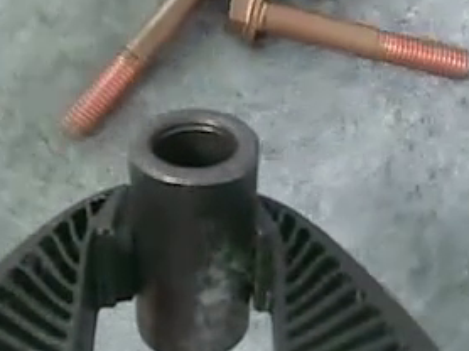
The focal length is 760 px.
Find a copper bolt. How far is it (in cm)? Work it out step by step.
Position in the image: (252, 14)
Opposite edges: (230, 8), (468, 51)
Size in pixels = √((468 − 230)² + (51 − 8)²) = 242 px
Actual size ≈ 7.3 cm
Depth = focal length × actual size ÷ size in pixels = 760 × 7.3 ÷ 242 = 22.9 cm
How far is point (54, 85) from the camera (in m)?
0.237
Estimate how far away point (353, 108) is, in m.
0.232
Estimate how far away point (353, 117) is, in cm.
23.1
